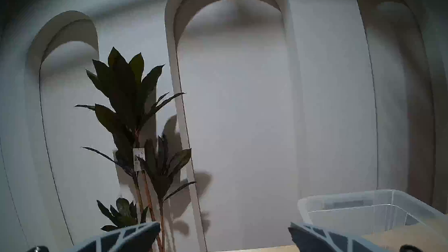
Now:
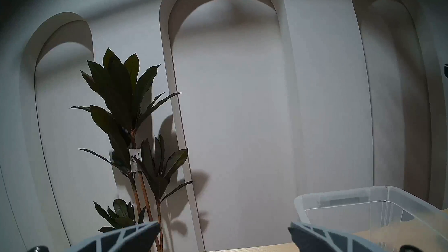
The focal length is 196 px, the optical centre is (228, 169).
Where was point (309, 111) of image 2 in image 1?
[313, 112]
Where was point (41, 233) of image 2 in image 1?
[44, 232]
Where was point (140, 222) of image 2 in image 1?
[142, 221]
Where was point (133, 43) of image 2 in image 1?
[138, 42]
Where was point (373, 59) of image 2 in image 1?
[378, 62]
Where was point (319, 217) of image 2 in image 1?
[322, 220]
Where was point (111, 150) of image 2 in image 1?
[115, 149]
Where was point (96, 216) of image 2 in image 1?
[99, 214]
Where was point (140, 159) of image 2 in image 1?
[143, 158]
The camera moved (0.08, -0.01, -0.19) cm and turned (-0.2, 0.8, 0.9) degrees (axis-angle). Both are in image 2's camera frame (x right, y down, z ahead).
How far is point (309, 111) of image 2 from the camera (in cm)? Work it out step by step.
In image 1: (313, 112)
Lens distortion: small
Corrected for the turn = (313, 112) rotated by (0.2, -0.8, -0.9) degrees = (309, 110)
Shift in y = 110 - 111 = -1 px, too small to triangulate
Depth by eye: about 122.2 cm
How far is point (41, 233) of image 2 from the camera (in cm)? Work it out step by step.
In image 1: (44, 232)
Lens distortion: too large to triangulate
Depth by eye: about 146.0 cm
